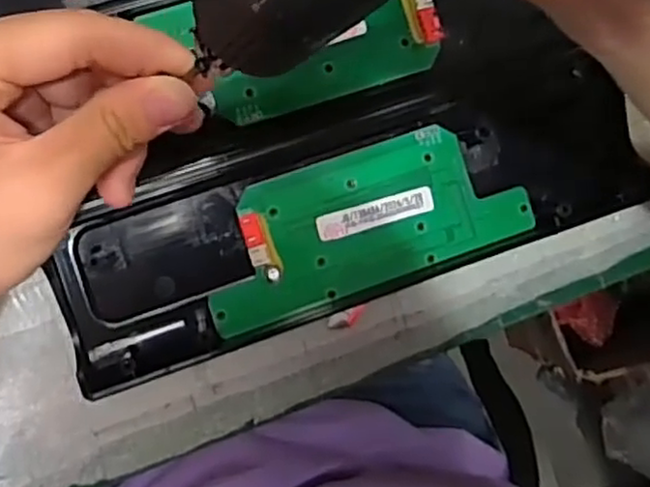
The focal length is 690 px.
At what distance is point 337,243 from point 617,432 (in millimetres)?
942

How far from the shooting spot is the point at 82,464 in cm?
28.2

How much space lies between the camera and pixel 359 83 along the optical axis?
0.929ft

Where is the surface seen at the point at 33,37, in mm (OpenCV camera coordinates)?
(-79, -56, 178)

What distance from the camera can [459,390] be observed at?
50.5cm

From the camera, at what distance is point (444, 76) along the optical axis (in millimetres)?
297

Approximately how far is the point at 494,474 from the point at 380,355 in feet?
0.580

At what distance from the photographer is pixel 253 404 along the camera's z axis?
0.294 metres

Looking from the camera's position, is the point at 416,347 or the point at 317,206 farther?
the point at 416,347

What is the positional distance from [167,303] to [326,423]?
0.184m

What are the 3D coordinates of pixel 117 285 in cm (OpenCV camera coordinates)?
(-8.3, 1.6, 27.2)

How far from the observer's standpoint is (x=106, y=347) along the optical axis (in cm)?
27.2

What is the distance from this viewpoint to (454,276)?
1.001 ft

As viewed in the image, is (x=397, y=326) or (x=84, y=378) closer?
(x=84, y=378)

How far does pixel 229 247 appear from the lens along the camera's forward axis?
0.280m

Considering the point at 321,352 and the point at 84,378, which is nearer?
the point at 84,378

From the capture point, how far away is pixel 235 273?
0.920 feet

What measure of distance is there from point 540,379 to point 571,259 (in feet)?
2.964

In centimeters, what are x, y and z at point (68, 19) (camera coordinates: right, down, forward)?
(-7.2, -6.3, 18.5)

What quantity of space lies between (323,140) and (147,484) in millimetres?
262

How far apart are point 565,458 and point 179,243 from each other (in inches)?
42.09
